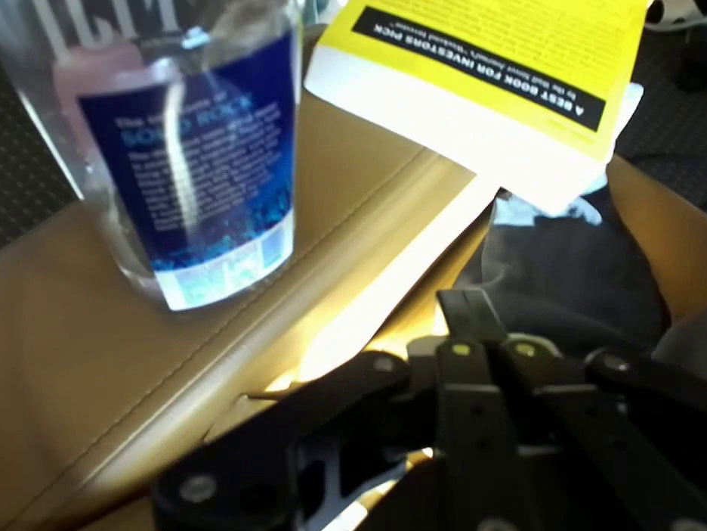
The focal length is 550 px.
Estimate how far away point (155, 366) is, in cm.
20.5
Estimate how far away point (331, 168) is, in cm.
25.6
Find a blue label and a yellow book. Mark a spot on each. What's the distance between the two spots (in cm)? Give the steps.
Blue label: at (195, 135), depth ≈ 13.3 cm
Yellow book: at (490, 78), depth ≈ 24.7 cm
Gap in the image plane ≈ 11.1 cm
Depth gap = 24.7 - 13.3 = 11.4 cm
Straight-line distance = √(gap in the image plane² + depth gap²) = √(11.1² + 11.4²) = 15.9 cm
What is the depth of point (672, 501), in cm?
7.3
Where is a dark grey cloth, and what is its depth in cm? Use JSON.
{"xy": [557, 267], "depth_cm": 49.3}
